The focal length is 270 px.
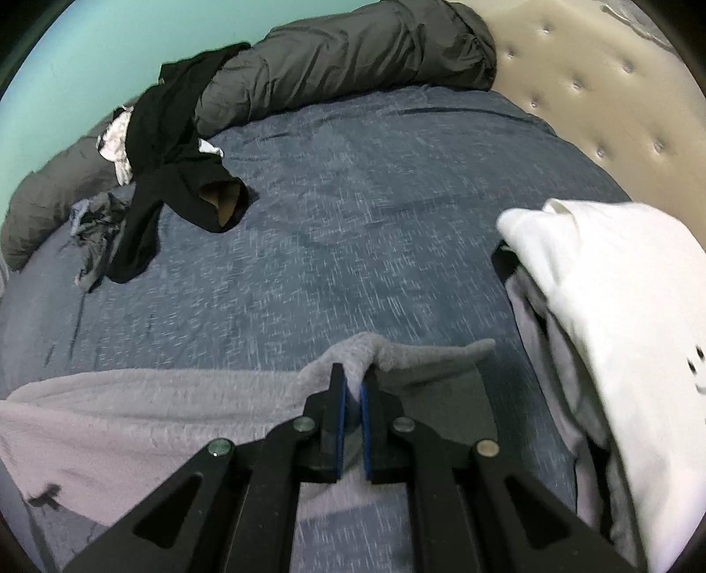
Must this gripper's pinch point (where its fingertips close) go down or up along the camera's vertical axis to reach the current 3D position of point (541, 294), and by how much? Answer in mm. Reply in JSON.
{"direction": "up", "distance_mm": 42}

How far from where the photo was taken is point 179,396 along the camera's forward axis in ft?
0.678

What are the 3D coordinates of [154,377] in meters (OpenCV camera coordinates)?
(-0.203, 0.078, 0.216)

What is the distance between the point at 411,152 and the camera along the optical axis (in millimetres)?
361

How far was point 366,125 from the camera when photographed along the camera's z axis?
1.375ft

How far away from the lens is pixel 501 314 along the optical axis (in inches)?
8.99

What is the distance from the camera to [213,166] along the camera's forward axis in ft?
1.237

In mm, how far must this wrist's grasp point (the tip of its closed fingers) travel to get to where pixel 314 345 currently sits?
110

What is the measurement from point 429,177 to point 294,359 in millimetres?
283

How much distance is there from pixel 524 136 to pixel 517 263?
0.346 m

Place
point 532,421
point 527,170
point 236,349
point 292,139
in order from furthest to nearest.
point 292,139
point 527,170
point 236,349
point 532,421

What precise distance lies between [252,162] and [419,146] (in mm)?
280

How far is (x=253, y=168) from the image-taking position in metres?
0.390

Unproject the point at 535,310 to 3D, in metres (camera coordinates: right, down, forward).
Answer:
(0.142, 0.007, 0.175)

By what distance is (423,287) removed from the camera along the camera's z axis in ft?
0.823

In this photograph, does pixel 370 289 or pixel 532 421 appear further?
pixel 370 289

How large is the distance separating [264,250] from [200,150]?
1.218 feet

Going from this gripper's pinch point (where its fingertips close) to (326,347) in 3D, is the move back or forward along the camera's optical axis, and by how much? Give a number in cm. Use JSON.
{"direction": "forward", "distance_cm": 10.2}

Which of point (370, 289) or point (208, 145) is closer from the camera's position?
point (370, 289)

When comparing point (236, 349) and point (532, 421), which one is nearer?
point (532, 421)

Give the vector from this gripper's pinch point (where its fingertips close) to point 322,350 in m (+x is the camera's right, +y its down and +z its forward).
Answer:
(-0.027, 0.006, 0.101)

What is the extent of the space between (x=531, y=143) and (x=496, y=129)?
7.1cm

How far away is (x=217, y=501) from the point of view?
46 mm

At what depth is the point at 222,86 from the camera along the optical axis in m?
0.413

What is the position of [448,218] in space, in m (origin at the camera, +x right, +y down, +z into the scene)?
(0.111, -0.096, 0.289)

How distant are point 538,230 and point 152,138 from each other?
27.82 inches

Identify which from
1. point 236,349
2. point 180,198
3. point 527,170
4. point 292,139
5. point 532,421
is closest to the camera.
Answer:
point 532,421
